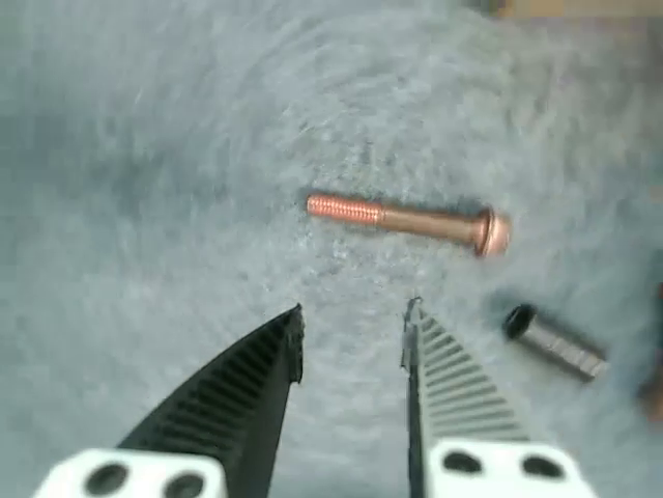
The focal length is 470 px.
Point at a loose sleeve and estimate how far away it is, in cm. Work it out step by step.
Pixel: (554, 340)
Opposite edges: (547, 360), (564, 328)
Span in the image = √((564 − 547)² + (360 − 328)²) = 36 px
Physical span ≈ 1.4 cm
Depth = focal length × physical span / span in the image = 470 × 1.4 / 36 = 18.3 cm
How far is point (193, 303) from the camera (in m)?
0.199
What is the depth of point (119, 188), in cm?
19.0
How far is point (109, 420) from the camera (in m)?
0.217
